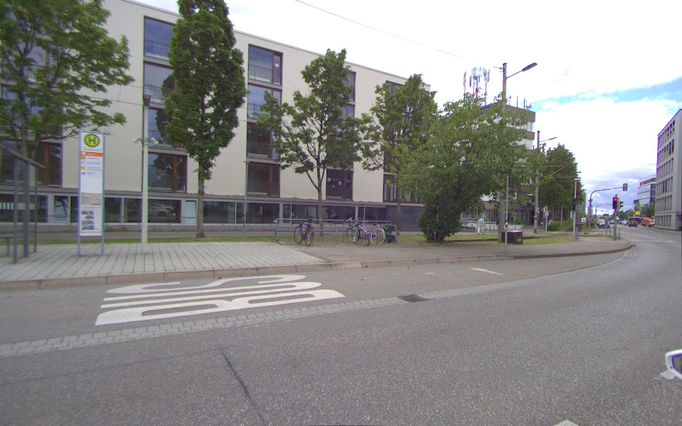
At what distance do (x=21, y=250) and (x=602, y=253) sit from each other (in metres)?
20.7

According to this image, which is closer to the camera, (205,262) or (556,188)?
(205,262)

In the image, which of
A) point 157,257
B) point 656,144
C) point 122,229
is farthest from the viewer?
point 656,144

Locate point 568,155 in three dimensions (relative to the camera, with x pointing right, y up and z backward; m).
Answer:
(37.99, 9.74, -58.97)

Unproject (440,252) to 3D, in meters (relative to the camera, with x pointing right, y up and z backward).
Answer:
(3.33, -1.22, -12.00)

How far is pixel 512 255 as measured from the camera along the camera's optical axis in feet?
43.9

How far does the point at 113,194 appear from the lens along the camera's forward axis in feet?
66.3

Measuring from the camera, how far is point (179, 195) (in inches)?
864

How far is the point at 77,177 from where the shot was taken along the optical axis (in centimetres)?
887

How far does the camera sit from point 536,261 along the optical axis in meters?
12.1

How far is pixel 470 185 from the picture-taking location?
16170 mm

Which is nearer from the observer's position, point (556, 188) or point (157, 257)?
point (157, 257)

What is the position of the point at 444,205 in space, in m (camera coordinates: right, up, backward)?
(4.61, 0.44, -16.03)

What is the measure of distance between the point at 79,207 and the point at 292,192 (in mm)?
18352

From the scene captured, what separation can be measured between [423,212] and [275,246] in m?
7.80

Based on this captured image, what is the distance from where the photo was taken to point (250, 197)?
24.2 metres

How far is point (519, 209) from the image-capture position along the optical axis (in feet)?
220

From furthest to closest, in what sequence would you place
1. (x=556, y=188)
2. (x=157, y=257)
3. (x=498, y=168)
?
(x=556, y=188) > (x=498, y=168) > (x=157, y=257)

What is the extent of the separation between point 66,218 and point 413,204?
81.3ft

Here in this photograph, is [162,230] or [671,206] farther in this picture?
[671,206]

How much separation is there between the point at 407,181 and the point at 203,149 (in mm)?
9840

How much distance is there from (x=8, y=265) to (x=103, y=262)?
1.61 meters

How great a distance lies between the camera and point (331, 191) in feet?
105
